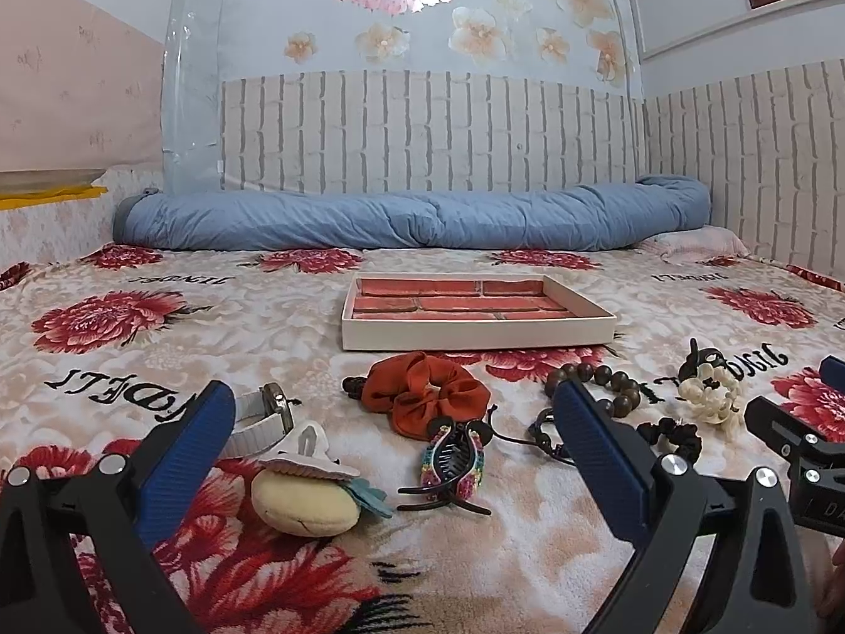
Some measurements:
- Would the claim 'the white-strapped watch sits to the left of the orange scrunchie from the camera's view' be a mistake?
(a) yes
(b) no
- b
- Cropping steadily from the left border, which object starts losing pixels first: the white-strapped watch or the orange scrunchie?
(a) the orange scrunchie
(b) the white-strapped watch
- b
